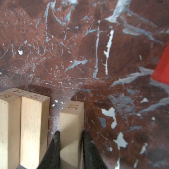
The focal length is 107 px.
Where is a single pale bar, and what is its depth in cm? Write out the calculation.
Location: (72, 120)
Edge pixels: (60, 134), (81, 135)
Apparent size = sqrt((81 - 60)^2 + (135 - 134)^2) = 21 px
Physical size: about 1.6 cm
Distance = focal length * physical size / apparent size = 107 * 1.6 / 21 = 8.2 cm
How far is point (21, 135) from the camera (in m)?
0.112
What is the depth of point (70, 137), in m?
0.078
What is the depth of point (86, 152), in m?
0.070
